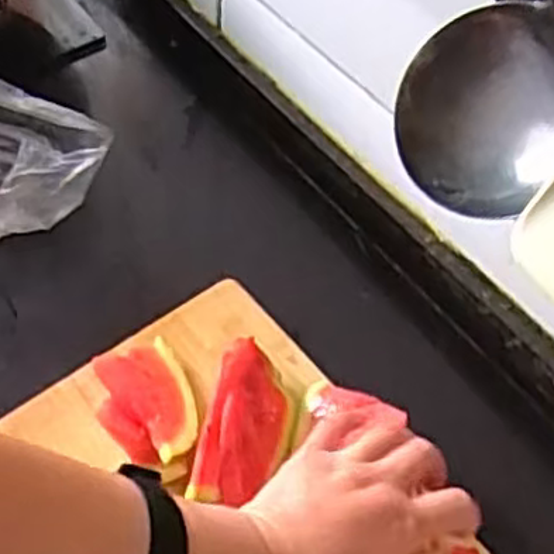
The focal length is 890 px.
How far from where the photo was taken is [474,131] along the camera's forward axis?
1.583ft

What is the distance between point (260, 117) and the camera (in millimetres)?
779

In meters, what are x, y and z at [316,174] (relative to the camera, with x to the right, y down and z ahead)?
(0.033, -0.087, 0.752)

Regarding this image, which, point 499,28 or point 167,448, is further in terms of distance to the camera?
point 167,448

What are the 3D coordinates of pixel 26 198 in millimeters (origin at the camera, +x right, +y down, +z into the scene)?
(-200, -62, 691)

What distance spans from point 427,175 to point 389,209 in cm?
22.0

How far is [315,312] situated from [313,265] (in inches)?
1.54

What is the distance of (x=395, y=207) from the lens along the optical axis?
28.04 inches

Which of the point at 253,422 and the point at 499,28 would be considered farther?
the point at 253,422

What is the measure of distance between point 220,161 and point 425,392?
26.9 centimetres

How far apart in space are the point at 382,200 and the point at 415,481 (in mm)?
263

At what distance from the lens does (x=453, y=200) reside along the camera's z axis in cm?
49.1

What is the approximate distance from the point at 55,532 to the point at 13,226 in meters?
0.362

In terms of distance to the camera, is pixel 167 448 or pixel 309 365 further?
pixel 309 365

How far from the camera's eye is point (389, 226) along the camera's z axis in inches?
28.43

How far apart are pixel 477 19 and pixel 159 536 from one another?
300 millimetres

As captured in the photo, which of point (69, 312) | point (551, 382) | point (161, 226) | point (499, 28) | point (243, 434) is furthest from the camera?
point (161, 226)

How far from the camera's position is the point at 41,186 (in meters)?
0.669

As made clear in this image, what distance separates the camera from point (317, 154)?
742mm

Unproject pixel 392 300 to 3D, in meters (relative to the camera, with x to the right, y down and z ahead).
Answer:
(0.091, 0.017, 0.740)

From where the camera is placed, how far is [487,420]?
2.289 feet

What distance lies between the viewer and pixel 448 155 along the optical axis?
1.609 feet

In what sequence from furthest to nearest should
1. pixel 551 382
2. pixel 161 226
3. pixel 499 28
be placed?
pixel 161 226 → pixel 551 382 → pixel 499 28
